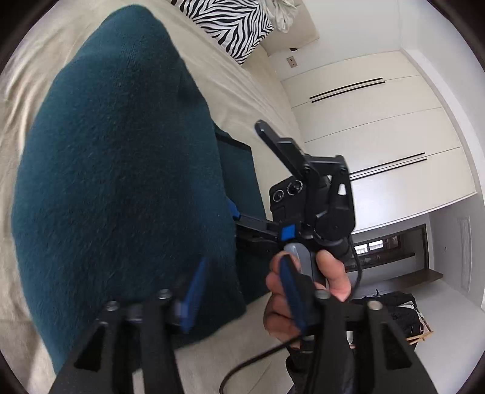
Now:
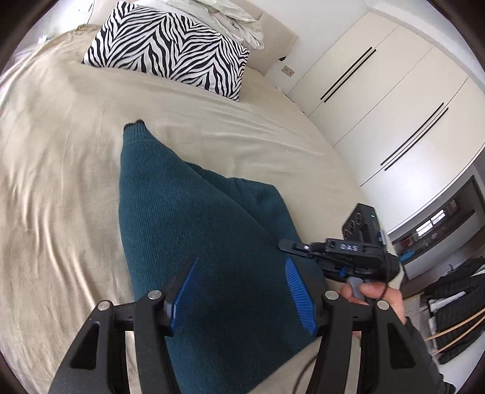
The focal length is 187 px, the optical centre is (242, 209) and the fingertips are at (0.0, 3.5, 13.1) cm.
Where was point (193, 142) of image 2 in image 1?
[199, 81]
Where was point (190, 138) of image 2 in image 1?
[198, 76]
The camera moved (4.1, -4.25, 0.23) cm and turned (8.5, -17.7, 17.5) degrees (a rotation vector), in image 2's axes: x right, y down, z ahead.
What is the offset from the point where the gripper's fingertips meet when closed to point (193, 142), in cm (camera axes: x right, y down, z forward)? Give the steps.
Same point in image 1: (199, 81)
Lens distortion: too large to triangulate
Depth by eye ≈ 30.1 cm
Right of the camera ≈ -8.5 cm
Down from the camera ≈ -11.6 cm
From the fingertips = (right, down, depth) - fingertips = (-8.5, -11.6, 30.1) - (0.0, 3.5, 13.1) = (-8.5, -15.1, 17.0) cm
Is that point where the fingertips would close? no
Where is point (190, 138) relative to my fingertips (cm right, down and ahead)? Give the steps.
Same point in image 1: (198, 76)
Lens distortion: too large to triangulate
Depth by eye ≈ 30.4 cm
Right of the camera ≈ -9.1 cm
Down from the camera ≈ -12.7 cm
From the fingertips = (right, down, depth) - fingertips = (-9.1, -12.7, 30.4) - (0.0, 3.5, 13.1) = (-9.1, -16.2, 17.3) cm
Is that point where the fingertips would close? no
